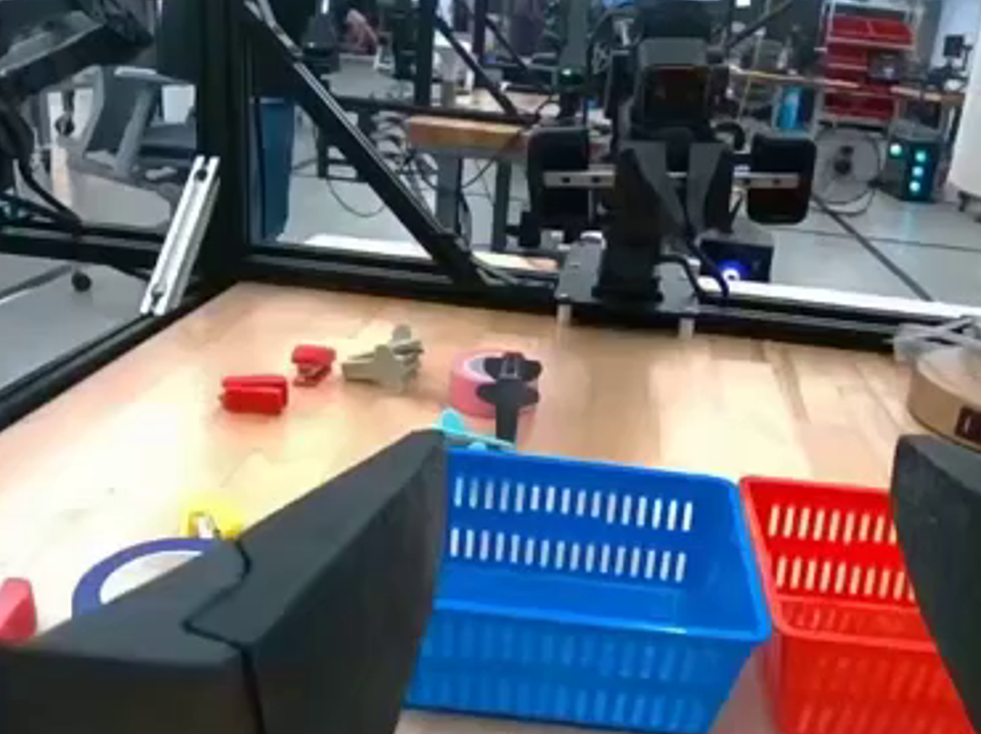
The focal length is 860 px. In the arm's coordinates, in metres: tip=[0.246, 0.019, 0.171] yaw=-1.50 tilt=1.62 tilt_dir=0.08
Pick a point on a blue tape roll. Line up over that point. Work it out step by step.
Blue tape roll: at (104, 571)
Spot straight below the gripper: below the image
Gap right in the image ≈ -0.190 m
Gap up in the image ≈ 0.191 m
Image right, in the arm's axes = (cos(yaw), sin(yaw)) = (cos(-1.50), sin(-1.50)) = (0.071, -0.997)
Image up, in the arm's axes = (-sin(yaw), cos(yaw)) = (0.997, 0.071)
Move = gap right × image right + gap up × image up = -0.190 × (0.071, -0.997) + 0.191 × (0.997, 0.071) = (0.177, 0.203) m
Goal = tip + move = (0.246, 0.019) + (0.177, 0.203) = (0.423, 0.222) m
Length of the move = √(0.177² + 0.203²) = 0.269 m
Lined up before moving (within 0.02 m)? 0.269 ≥ 0.02, so no
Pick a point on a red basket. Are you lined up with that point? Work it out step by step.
Red basket: at (857, 677)
Spot straight below the gripper: below the image
Gap right in the image ≈ 0.095 m
Gap up in the image ≈ 0.154 m
Image right, in the arm's axes = (cos(yaw), sin(yaw)) = (cos(-1.50), sin(-1.50)) = (0.071, -0.997)
Image up, in the arm's axes = (-sin(yaw), cos(yaw)) = (0.997, 0.071)
Move = gap right × image right + gap up × image up = 0.095 × (0.071, -0.997) + 0.154 × (0.997, 0.071) = (0.160, -0.084) m
Goal = tip + move = (0.246, 0.019) + (0.160, -0.084) = (0.406, -0.065) m
Length of the move = √(0.160² + (-0.084)²) = 0.181 m
Lined up (within 0.02 m)? 0.181 ≥ 0.02, so no
